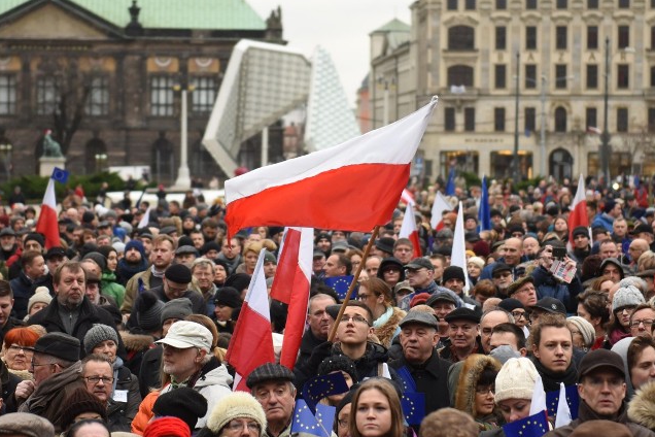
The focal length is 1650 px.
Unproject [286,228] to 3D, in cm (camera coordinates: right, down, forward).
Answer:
(-27, 7, 1109)

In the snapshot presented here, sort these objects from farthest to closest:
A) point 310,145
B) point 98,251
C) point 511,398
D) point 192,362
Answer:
point 310,145, point 98,251, point 192,362, point 511,398

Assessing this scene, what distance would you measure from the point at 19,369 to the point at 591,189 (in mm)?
34563

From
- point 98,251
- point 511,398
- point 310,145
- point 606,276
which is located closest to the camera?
point 511,398

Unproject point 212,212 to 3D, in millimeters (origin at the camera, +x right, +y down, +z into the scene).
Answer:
(-1921, -95, 27574)

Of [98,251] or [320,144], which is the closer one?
[98,251]

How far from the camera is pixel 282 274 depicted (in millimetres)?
11180

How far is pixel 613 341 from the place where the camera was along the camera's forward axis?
11126 millimetres

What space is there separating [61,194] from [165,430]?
40281 mm

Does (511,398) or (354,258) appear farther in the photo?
(354,258)

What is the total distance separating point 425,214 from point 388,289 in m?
16.9

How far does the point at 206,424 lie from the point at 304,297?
2.63 metres

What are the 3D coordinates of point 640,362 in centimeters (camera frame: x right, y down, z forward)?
(161, 74, 853)

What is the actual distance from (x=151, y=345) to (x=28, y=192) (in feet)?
143

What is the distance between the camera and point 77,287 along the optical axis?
11.7 meters

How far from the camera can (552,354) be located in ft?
28.1

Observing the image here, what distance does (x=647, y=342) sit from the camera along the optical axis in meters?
8.63

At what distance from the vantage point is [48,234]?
20.2 metres

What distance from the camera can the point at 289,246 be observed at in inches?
434

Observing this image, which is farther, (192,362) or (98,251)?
(98,251)

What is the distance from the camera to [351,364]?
8420 millimetres

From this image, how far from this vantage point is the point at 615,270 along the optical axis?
45.9 ft

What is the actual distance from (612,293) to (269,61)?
32.3 m
